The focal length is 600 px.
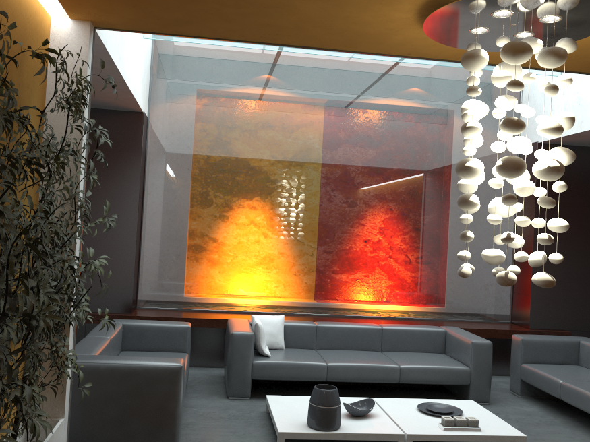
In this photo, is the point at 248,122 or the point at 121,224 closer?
the point at 121,224

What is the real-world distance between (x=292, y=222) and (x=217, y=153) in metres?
1.32

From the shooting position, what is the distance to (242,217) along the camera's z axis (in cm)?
768

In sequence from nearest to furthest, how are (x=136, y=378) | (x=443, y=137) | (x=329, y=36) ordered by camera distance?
(x=329, y=36)
(x=136, y=378)
(x=443, y=137)

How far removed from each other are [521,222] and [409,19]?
4.48ft

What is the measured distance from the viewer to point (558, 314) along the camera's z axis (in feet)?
25.5

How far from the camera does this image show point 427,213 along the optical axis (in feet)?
26.4

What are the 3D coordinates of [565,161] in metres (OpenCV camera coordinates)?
(1.46, -0.32, 3.27)

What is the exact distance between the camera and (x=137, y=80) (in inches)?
252

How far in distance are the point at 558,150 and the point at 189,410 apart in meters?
3.87

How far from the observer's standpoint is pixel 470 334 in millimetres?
6591

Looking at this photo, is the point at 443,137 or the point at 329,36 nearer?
the point at 329,36

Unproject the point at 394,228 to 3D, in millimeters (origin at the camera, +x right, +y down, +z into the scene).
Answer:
(1313, 93, 7970)

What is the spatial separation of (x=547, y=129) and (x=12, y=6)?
289 cm

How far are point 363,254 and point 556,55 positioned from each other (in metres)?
5.01

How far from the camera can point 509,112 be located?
8221mm

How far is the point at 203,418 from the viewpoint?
5.26m

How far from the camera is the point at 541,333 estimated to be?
7644 mm

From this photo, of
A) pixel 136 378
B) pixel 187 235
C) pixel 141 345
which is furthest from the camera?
pixel 187 235

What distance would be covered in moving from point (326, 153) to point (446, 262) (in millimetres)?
2181

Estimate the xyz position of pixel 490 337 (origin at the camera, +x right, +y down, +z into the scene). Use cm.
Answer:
(244, 145, 755)

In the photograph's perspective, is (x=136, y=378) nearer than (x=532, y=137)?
Yes

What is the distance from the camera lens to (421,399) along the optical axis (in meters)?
5.79
